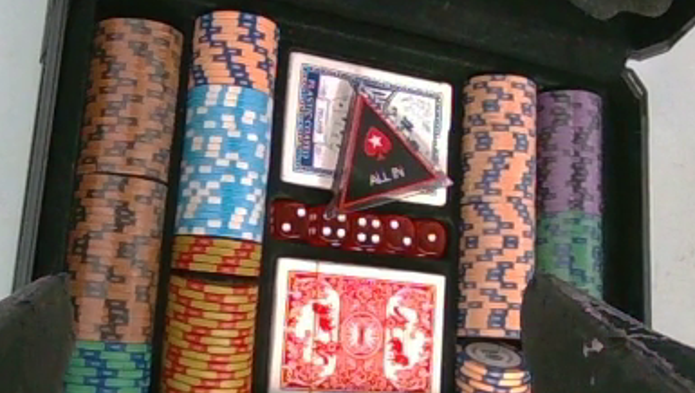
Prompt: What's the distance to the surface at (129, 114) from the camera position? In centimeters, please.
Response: 32.0 cm.

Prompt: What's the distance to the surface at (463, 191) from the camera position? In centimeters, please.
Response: 41.2 cm.

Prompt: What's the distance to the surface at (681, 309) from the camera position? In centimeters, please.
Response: 50.3 cm.

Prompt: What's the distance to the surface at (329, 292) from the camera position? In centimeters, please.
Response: 36.7 cm.

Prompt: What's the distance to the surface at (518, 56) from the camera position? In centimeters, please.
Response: 41.4 cm.

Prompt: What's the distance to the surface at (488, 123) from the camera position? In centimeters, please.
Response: 40.7 cm.

